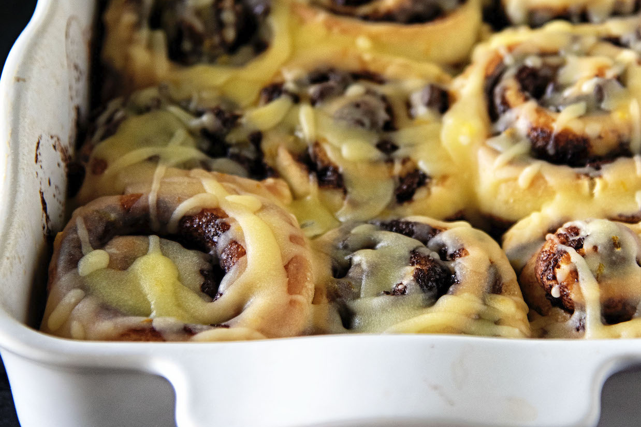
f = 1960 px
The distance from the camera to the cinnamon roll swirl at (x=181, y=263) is 0.598m.
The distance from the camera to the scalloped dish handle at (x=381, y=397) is 0.535m.
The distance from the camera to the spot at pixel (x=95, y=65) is 0.698m.
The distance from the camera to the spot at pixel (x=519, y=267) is 0.623m.
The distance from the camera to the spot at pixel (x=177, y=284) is 0.590m.
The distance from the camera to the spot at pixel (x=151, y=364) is 0.546m.
